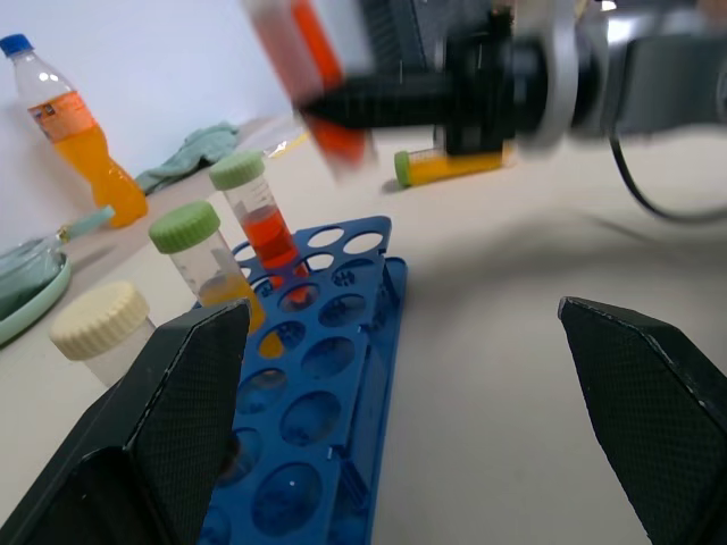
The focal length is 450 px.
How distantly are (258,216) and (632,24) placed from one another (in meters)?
0.22

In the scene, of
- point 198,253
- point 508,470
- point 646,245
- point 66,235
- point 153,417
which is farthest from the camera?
point 66,235

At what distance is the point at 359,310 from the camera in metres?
0.25

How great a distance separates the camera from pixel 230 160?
287mm

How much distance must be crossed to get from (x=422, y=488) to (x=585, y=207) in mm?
239

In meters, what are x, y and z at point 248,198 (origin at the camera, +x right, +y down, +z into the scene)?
(-0.074, -0.049, 0.286)

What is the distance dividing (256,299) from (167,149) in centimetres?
65.4

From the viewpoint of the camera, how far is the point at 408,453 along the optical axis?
0.21 metres

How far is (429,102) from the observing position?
21.0 cm

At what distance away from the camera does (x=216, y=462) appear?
0.08 m

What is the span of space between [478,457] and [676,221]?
0.670 feet

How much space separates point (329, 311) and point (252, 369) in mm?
54

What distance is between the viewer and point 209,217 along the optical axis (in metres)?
0.23

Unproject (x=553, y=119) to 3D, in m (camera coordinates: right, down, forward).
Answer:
(0.090, -0.074, 0.213)

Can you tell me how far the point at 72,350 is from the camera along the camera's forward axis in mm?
171

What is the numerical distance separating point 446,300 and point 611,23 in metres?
0.17

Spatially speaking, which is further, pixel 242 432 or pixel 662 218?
pixel 662 218

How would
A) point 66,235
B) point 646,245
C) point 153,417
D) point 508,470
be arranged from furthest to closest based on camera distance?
point 66,235
point 646,245
point 508,470
point 153,417

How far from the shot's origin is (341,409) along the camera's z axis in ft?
0.62

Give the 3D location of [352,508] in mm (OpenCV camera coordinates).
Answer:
(-5, 101, 194)

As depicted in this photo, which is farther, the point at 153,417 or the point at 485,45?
the point at 485,45

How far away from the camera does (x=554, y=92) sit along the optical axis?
206 mm

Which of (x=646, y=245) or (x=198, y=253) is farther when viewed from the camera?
(x=646, y=245)
